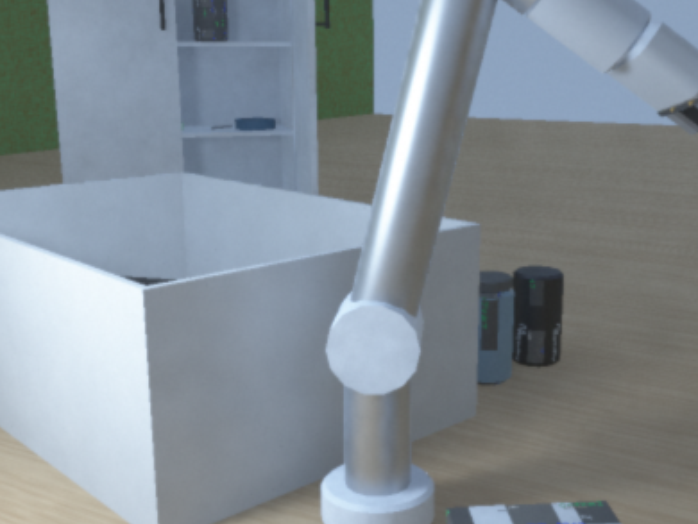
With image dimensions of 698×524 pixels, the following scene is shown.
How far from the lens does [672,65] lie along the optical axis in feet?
2.118

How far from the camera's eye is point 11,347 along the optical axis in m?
0.948

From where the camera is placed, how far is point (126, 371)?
758mm

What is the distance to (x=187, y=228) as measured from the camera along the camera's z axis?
4.640 feet

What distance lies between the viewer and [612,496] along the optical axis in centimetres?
82.7

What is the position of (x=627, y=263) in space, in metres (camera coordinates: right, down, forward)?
(0.539, 0.004, 1.735)

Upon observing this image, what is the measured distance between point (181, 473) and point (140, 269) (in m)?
0.660

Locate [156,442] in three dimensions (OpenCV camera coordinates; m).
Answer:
(-0.156, 0.147, 0.745)

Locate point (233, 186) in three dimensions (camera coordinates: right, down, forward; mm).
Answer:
(-163, -106, 1300)

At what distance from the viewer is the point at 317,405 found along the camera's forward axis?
85.5 centimetres

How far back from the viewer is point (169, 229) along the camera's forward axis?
1402 mm

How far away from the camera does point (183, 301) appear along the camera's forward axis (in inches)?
29.13

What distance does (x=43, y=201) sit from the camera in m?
1.266
